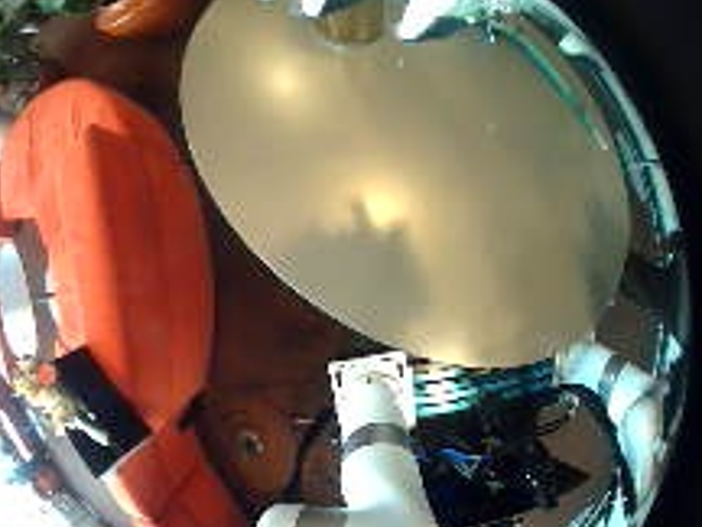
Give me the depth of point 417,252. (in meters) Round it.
about 0.33 m
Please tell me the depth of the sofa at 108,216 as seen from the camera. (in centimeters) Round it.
about 45 cm
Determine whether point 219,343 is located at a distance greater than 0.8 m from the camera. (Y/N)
Y
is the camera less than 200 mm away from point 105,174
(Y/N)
N
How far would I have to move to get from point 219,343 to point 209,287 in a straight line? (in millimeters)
about 331 mm
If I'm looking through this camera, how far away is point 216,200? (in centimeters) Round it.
about 32 cm
